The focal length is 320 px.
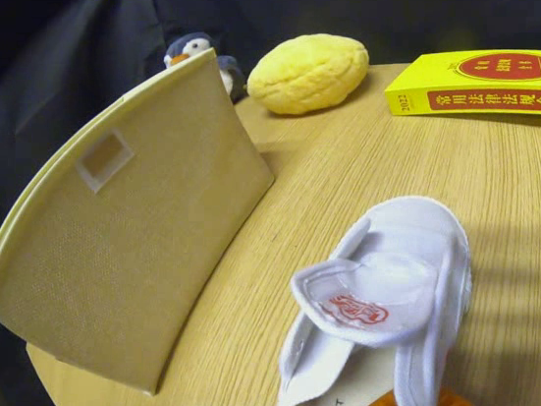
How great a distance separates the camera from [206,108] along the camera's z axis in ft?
0.81

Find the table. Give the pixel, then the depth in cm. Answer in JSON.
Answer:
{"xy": [517, 175], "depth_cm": 20.9}

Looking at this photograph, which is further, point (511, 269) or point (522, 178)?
point (522, 178)

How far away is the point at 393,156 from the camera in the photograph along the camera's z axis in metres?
0.29

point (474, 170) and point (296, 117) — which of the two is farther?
point (296, 117)

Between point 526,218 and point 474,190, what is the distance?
0.170ft

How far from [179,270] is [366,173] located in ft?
0.61

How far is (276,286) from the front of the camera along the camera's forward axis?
0.727 ft

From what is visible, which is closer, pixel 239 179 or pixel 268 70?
pixel 239 179

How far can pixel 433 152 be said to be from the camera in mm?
273

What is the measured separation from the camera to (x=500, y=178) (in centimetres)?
21.4

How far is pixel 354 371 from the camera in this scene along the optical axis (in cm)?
13.4

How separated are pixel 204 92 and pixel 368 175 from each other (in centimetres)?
16.7

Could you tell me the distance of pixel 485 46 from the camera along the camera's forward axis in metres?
0.43

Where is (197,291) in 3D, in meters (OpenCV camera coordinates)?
(-0.063, 0.075, 0.250)

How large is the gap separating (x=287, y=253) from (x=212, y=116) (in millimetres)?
139

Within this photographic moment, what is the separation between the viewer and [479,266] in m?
0.16

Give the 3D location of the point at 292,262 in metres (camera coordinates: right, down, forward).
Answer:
(0.015, 0.049, 0.232)
